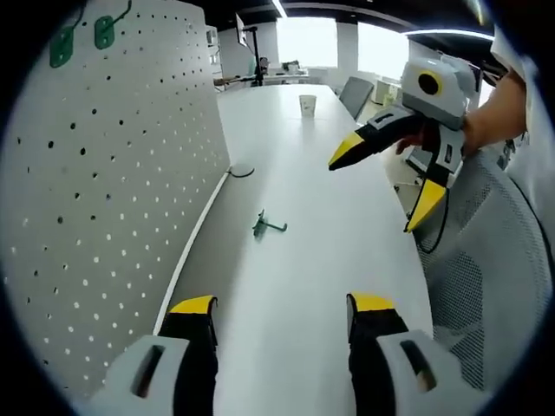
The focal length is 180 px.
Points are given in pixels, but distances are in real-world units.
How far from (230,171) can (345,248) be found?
0.947ft

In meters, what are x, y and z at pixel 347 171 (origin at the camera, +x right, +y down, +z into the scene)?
(0.144, -0.087, 0.370)

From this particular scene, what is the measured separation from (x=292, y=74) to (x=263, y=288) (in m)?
3.769

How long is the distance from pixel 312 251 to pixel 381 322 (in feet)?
0.580

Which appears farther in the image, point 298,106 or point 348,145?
point 298,106

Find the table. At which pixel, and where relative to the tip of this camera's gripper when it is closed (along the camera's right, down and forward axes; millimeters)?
(303, 277), offset (32, 32, 94)

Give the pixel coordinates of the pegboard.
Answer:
(113,190)

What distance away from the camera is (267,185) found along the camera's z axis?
0.349 m

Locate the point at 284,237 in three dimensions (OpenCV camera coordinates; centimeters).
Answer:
(0.6, 3.8, 26.3)

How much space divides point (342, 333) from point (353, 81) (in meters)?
1.098

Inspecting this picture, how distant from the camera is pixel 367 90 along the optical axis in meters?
0.586

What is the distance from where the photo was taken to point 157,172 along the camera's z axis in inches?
7.09

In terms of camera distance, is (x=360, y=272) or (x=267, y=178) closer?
(x=360, y=272)

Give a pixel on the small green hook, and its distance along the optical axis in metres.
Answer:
(264, 224), 0.279 metres

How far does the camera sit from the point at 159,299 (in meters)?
0.179

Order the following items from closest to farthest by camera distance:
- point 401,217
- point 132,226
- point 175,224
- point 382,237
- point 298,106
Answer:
point 132,226
point 175,224
point 382,237
point 401,217
point 298,106

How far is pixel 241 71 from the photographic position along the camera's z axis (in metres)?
3.543

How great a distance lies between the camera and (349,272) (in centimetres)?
21.6

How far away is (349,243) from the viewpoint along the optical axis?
0.247 metres

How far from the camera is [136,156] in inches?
5.60
